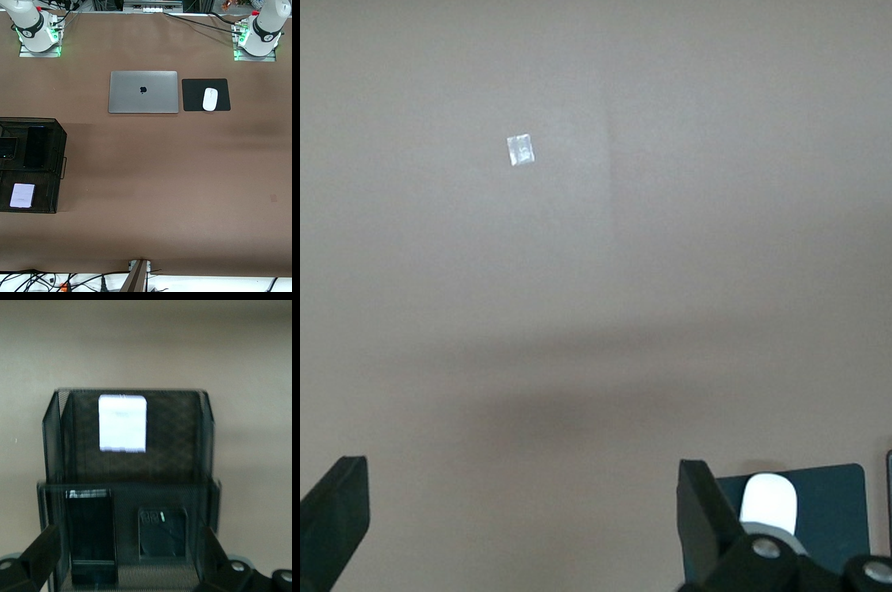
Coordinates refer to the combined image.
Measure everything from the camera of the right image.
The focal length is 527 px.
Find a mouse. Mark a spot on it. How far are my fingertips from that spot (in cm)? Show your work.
Where the fingertips would meet: pixel (524, 471), depth ≈ 16.4 cm
Mouse: pixel (767, 499), depth ≈ 55.8 cm
Ahead = object depth − fingertip depth = 55.8 − 16.4 = 39.4 cm
Right of the fingertips ≈ 23.5 cm
Down from the fingertips ≈ 18.0 cm
Distance = √(ahead² + right² + down²) = √(39.4² + 23.5² + 18.0²) = 49.3 cm
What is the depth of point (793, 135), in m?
0.540
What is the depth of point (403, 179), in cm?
55.8
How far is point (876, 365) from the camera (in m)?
0.558
